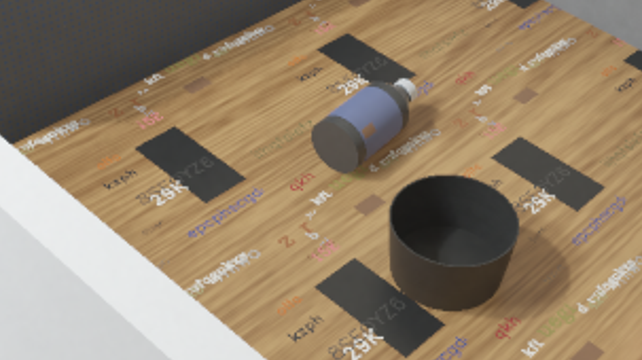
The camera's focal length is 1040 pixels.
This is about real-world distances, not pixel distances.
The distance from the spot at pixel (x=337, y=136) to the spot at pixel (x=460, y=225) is 171 mm.
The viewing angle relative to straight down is 47°.
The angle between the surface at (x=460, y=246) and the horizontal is 0°.
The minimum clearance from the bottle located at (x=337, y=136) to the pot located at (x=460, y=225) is 95 mm.
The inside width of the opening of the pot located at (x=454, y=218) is 130 mm.
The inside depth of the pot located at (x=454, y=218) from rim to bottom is 70 mm.
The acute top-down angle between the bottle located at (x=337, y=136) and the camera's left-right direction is 51°.
